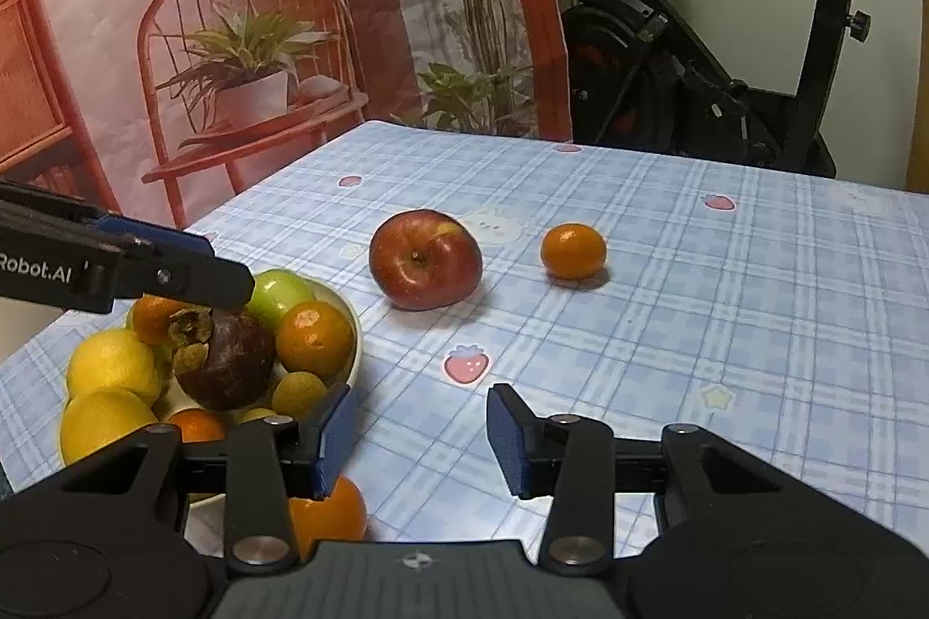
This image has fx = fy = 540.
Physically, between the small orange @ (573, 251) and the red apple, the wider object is the red apple.
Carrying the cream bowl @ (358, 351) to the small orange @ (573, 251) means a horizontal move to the right in the frame.
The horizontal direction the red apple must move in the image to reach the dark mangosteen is left.
